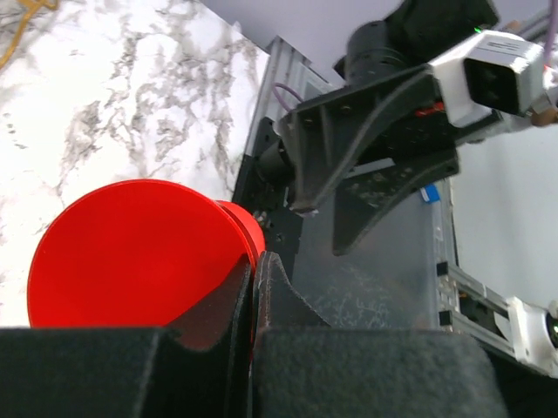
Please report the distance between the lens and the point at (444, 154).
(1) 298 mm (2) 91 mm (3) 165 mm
1
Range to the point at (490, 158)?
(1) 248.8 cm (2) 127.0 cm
1
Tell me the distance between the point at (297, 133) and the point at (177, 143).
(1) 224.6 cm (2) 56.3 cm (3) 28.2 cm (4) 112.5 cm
3
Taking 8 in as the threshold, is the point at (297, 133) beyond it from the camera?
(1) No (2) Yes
2
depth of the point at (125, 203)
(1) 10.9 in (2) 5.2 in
2
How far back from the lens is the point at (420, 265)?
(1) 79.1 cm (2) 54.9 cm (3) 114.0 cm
1
